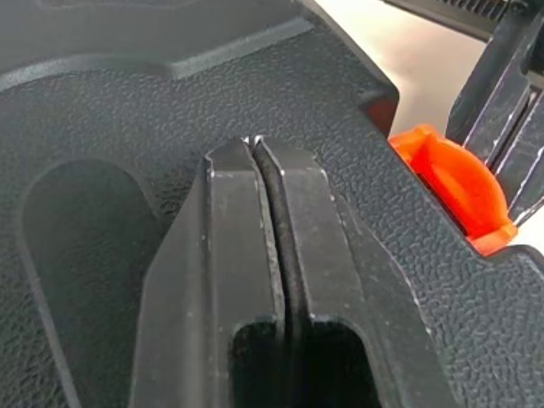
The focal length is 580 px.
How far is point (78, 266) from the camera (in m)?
0.099
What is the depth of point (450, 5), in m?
0.162
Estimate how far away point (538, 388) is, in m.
0.090
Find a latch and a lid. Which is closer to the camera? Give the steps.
Latch: at (450, 190), depth ≈ 10.7 cm
Lid: at (34, 54), depth ≈ 12.8 cm
Depths: 10.7 < 12.8
Answer: latch
